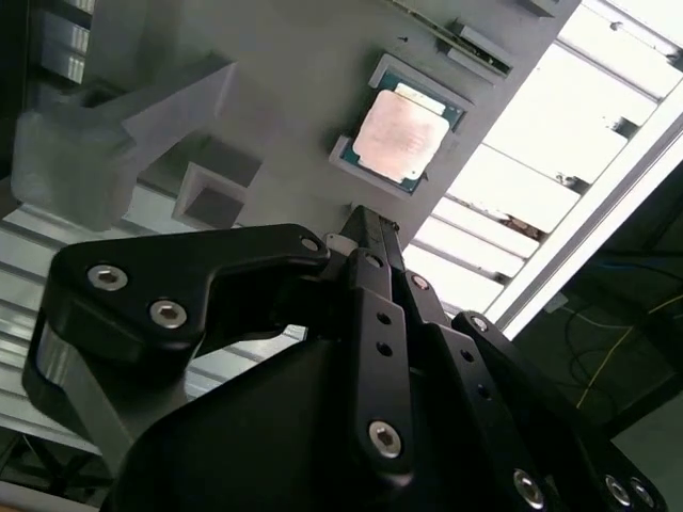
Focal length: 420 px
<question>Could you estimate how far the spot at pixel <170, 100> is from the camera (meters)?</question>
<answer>0.159 meters</answer>
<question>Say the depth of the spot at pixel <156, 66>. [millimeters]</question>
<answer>232 millimeters</answer>
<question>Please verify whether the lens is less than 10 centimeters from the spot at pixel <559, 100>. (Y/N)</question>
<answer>N</answer>
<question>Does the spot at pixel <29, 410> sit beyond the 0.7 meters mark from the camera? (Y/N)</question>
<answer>N</answer>
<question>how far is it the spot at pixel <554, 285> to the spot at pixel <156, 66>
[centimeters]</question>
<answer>29.3 centimeters</answer>
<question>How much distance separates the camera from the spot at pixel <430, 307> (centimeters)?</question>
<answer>12.0 centimeters</answer>
